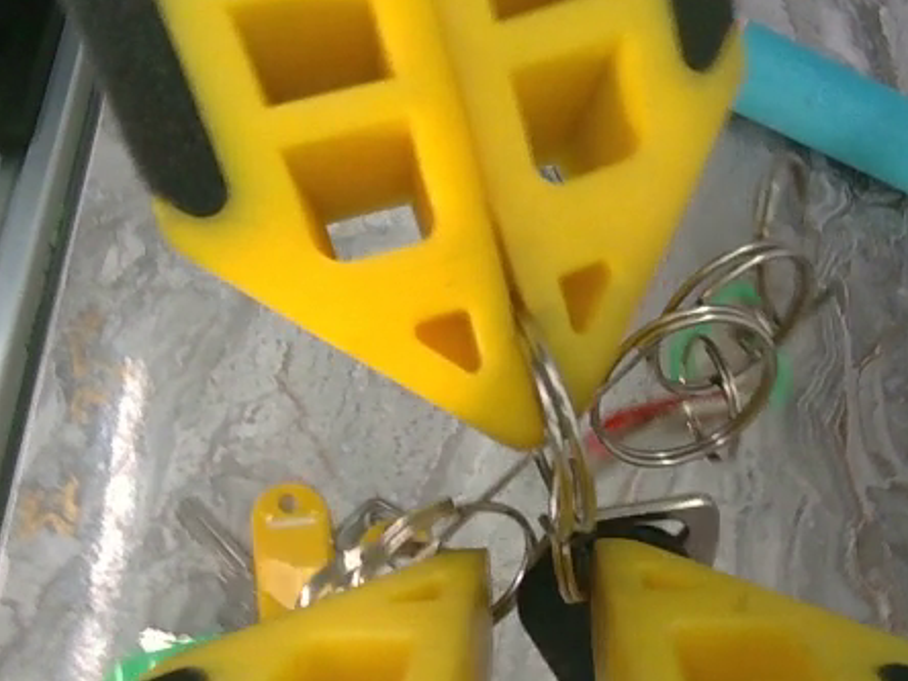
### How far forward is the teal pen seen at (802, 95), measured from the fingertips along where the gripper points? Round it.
24 cm.

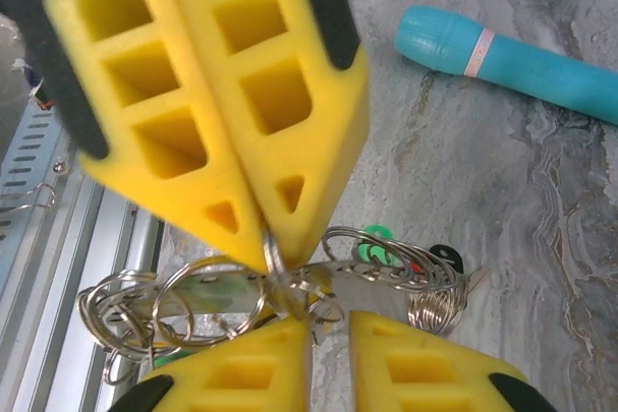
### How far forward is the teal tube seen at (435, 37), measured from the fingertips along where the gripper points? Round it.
25 cm.

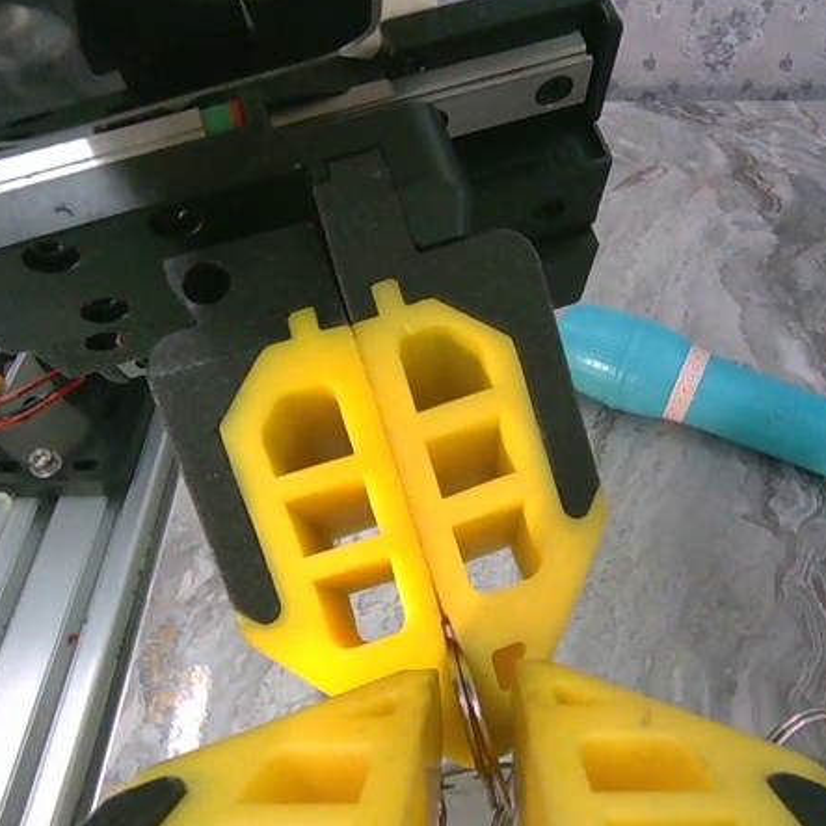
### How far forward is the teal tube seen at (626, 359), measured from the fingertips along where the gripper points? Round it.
24 cm.

